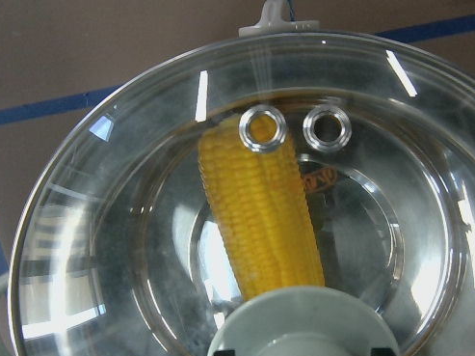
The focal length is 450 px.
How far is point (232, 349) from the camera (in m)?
0.15
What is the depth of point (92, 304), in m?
0.21
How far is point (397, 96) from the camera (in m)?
0.18
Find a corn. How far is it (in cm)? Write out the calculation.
Pixel: (254, 189)
Opposite edges: (214, 216), (303, 194)
Apparent size = sqrt((303 - 214)**2 + (216 - 194)**2) = 92 px
Real size ~ 4.7 cm
Depth = focal length * real size / apparent size = 450 * 4.7 / 92 = 23.0 cm
